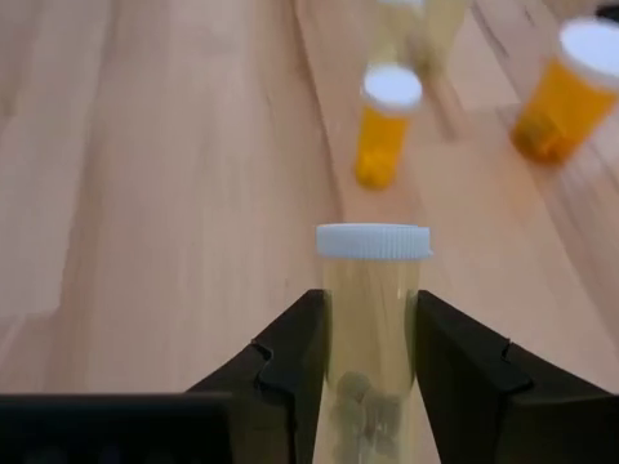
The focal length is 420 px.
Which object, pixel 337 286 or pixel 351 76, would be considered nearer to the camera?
pixel 337 286

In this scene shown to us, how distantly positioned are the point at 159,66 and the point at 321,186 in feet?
0.476

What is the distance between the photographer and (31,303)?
19.4 centimetres

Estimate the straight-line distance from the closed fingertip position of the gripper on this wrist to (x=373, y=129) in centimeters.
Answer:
11.4

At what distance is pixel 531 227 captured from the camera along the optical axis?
218mm

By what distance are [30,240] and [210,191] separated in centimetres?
9.0

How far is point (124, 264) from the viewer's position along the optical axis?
0.205 m

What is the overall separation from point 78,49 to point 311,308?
28.9 cm

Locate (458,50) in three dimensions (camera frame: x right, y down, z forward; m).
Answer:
(0.109, -0.132, 0.297)

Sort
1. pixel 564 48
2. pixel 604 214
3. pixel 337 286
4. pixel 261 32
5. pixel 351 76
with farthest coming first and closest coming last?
pixel 261 32 > pixel 351 76 > pixel 604 214 > pixel 564 48 > pixel 337 286

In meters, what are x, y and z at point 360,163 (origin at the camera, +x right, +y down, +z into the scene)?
(0.028, -0.037, 0.224)

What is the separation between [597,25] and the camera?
0.206 metres

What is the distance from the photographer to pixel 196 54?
0.289 meters

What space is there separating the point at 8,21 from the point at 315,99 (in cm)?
22.7

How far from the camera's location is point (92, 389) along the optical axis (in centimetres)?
17.5

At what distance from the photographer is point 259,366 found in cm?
6.6

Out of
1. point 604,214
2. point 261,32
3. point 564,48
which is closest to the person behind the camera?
point 564,48

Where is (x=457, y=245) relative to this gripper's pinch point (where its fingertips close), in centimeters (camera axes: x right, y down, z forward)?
(6.0, -1.2, 10.4)

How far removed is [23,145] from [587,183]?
1.069 ft

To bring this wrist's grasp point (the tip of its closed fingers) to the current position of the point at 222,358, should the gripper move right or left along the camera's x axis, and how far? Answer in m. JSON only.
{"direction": "left", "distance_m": 0.054}

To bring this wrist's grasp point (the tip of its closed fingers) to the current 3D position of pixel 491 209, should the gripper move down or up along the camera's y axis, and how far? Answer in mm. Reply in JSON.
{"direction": "up", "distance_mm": 32}

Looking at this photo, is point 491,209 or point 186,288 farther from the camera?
point 491,209

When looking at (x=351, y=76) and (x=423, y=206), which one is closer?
(x=423, y=206)

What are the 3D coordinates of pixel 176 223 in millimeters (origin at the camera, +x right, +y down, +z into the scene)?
(-68, -4, 218)

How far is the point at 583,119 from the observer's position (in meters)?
0.213

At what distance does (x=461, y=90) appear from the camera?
0.901 ft
